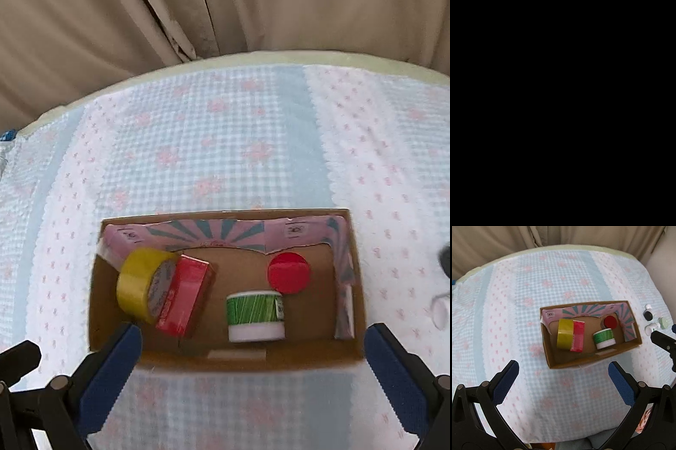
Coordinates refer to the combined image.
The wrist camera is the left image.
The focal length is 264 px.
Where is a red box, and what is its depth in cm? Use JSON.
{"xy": [184, 294], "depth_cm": 31.3}
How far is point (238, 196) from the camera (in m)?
0.387
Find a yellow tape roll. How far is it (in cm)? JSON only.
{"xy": [138, 282], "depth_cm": 28.6}
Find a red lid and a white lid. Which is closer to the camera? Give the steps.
Red lid: at (288, 272), depth ≈ 30.6 cm
White lid: at (255, 317), depth ≈ 27.7 cm
Compare the depths: 27.7 < 30.6
Closer: white lid
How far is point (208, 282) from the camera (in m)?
0.341
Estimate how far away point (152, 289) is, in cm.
29.1
